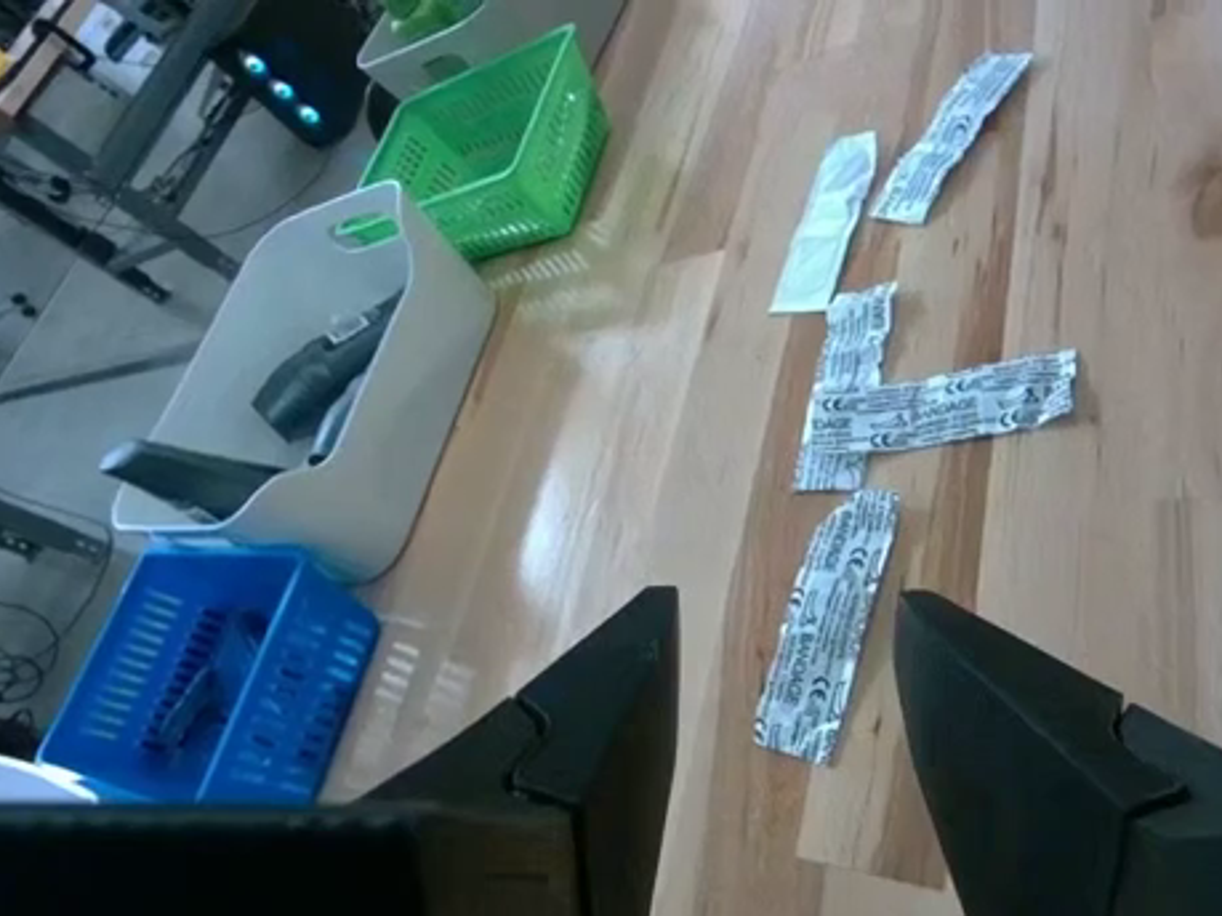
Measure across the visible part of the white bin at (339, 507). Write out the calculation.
Physical size ≈ 18.0 cm
Edges: (248, 541), (424, 219)
Apparent size = √((424 - 248)² + (541 - 219)²) = 367 px
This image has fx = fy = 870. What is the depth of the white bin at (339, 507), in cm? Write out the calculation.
Depth = focal length · physical size / apparent size = 870 · 18.0 / 367 = 42.7 cm
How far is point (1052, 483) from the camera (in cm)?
26.2
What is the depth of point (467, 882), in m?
0.040
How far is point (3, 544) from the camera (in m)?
2.835
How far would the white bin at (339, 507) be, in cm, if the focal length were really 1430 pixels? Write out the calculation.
Depth = focal length · physical size / apparent size = 1430 · 18.0 / 367 = 70.1 cm
